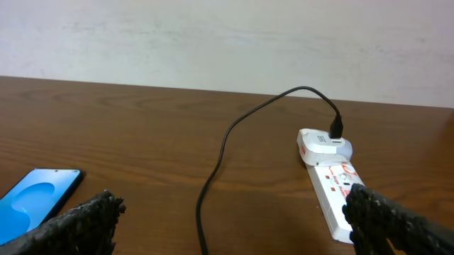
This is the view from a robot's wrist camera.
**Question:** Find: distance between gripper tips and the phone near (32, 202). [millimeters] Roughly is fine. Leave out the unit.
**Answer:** 305

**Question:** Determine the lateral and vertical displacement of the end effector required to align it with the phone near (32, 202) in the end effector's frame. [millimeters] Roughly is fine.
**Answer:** 237 to the left, then 130 down

